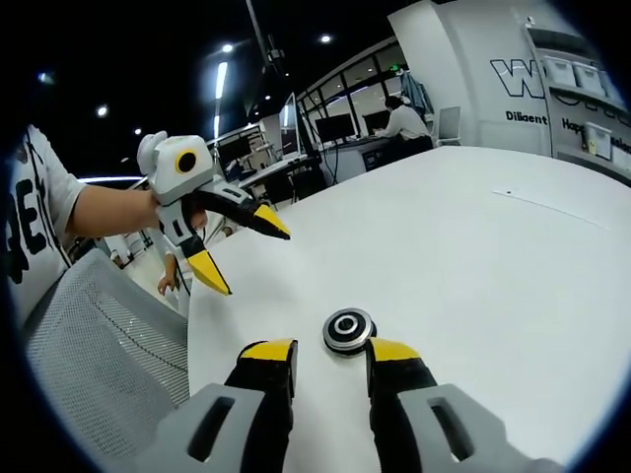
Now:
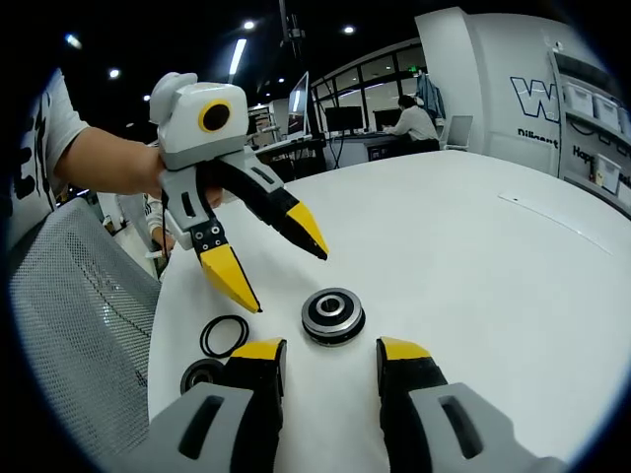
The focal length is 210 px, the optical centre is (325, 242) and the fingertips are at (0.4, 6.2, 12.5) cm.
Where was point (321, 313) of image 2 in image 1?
[339, 332]
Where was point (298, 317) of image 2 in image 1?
[320, 336]
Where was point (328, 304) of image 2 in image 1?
[344, 323]
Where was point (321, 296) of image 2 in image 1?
[338, 316]
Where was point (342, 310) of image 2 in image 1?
[356, 328]
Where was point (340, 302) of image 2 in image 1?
[354, 320]
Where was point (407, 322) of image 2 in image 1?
[411, 329]
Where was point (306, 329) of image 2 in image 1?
[327, 345]
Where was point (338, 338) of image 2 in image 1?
[354, 351]
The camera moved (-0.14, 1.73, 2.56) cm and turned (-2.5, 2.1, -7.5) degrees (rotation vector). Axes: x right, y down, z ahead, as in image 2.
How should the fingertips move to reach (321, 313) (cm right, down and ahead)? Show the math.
Match in image 1: (339, 332)
Lens distortion: small
With the camera's turn undone = (339, 332) rotated by (2.5, -2.1, 7.5) degrees = (320, 322)
Shift in y = 322 − 313 = 9 px, too small to triangulate
Estimated depth ≈ 13.1 cm
Right of the camera ≈ -0.2 cm
Down from the camera ≈ 4.6 cm
Offset = (right, down, depth) − fingertips = (-0.2, 4.6, 13.1) − (0.4, 6.2, 12.5) = (-0.6, -1.6, 0.6) cm
Between the fingers? maybe
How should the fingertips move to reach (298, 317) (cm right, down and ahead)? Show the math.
Match in image 1: (320, 336)
Lens distortion: small
With the camera's turn undone = (320, 336) rotated by (2.5, -2.1, 7.5) degrees = (301, 324)
Shift in y = 324 − 317 = 7 px, too small to triangulate
Estimated depth ≈ 15.6 cm
Right of the camera ≈ -2.1 cm
Down from the camera ≈ 5.9 cm
Offset = (right, down, depth) − fingertips = (-2.1, 5.9, 15.6) − (0.4, 6.2, 12.5) = (-2.5, -0.3, 3.1) cm
Between the fingers? no
